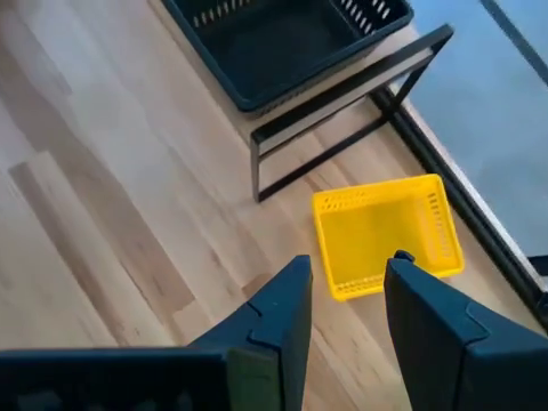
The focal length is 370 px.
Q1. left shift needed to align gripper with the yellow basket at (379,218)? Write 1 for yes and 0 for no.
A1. 0

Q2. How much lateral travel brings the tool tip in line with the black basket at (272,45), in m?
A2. Left: 0.051 m.

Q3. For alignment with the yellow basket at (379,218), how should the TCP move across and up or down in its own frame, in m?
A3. Right: 0.065 m, then down: 0.120 m.

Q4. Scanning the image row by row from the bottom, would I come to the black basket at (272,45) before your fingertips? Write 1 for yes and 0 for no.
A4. 0.

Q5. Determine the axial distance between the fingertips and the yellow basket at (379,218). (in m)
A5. 0.325 m.

